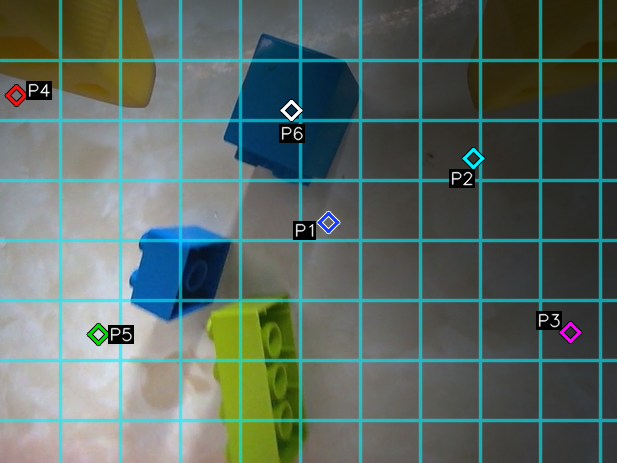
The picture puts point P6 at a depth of 12.6 cm.
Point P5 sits 19.3 cm from the camera.
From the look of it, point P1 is 15.6 cm from the camera.
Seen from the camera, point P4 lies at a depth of 20.1 cm.
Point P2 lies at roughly 13.9 cm from the camera.
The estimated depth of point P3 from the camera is 13.3 cm.
